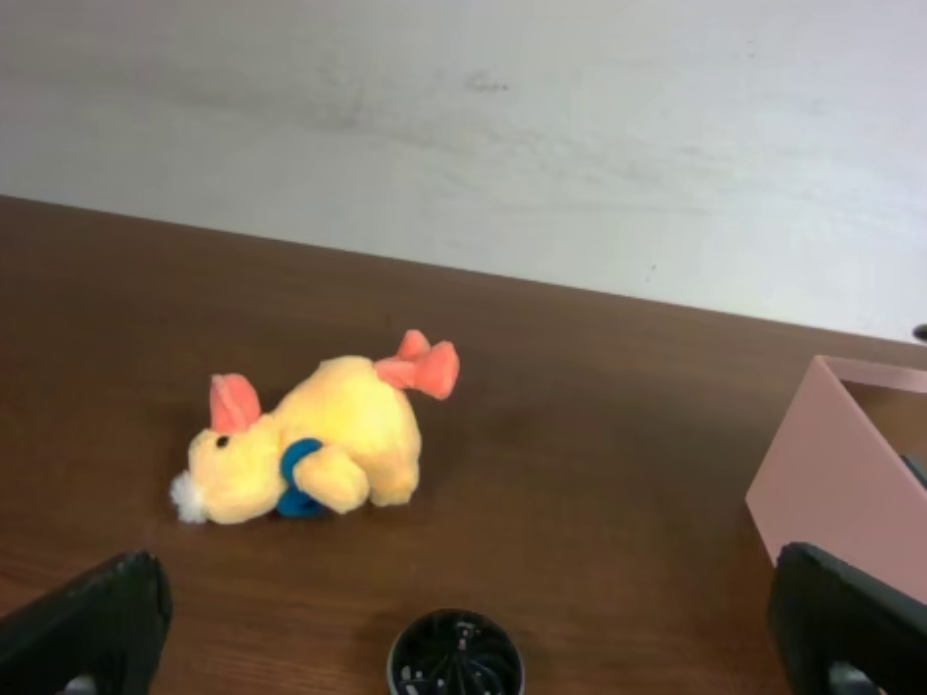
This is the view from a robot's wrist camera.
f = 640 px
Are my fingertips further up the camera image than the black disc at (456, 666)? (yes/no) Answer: yes
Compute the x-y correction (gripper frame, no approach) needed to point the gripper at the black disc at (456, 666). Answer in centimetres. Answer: left by 0.6 centimetres; down by 13.1 centimetres
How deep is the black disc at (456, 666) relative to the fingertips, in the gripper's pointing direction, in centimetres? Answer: 8.7 centimetres
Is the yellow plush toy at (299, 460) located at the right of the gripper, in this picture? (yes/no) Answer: no
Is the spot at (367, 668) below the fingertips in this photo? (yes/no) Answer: yes
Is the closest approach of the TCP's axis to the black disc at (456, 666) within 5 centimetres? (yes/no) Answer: no
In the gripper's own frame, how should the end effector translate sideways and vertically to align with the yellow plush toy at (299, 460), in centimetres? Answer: left by 8.0 centimetres; down by 10.0 centimetres
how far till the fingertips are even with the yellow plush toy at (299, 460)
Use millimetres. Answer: 170 millimetres
